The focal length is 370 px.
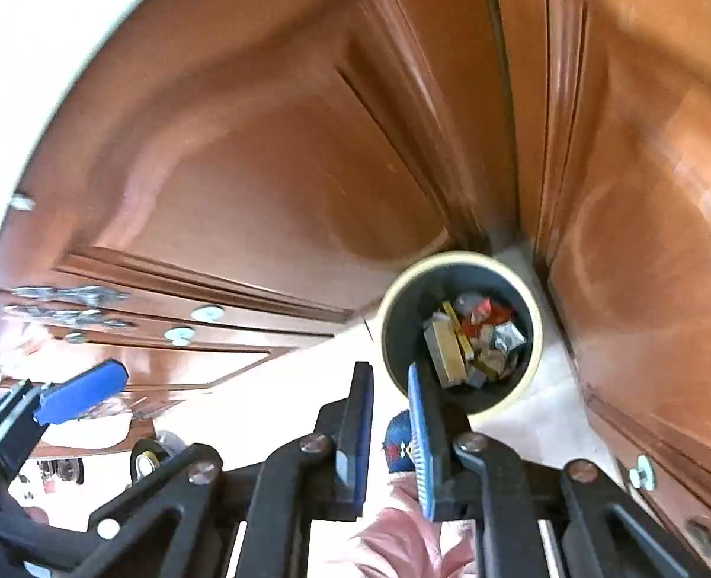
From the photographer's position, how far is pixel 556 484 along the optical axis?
65mm

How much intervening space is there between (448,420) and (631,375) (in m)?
0.247

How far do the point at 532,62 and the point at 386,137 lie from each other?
0.116 meters

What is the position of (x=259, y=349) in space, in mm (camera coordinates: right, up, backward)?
(-182, -115, -667)

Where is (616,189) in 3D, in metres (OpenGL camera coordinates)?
(0.134, 0.051, -0.147)

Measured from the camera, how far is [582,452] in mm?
544

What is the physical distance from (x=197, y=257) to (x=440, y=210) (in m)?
0.258

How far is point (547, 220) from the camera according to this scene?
33.1cm

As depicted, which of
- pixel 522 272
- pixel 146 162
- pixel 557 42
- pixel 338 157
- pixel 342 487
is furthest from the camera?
pixel 522 272

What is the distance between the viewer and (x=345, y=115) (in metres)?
0.206

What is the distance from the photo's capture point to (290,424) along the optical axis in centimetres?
83.8

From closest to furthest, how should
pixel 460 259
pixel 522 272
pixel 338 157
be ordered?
pixel 338 157 < pixel 460 259 < pixel 522 272

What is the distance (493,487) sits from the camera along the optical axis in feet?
0.203

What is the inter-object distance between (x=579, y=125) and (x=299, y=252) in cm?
28.5

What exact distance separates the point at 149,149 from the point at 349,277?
1.140 ft

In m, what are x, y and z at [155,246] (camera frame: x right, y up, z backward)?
(-0.162, 0.032, -0.260)

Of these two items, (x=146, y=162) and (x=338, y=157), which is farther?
(x=338, y=157)

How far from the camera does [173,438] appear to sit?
3.222 ft

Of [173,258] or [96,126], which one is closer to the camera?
[96,126]

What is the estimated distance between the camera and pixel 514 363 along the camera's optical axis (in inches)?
22.54

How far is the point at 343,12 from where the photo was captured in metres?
0.134

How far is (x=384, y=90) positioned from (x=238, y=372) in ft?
2.389

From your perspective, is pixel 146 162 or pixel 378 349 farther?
pixel 378 349
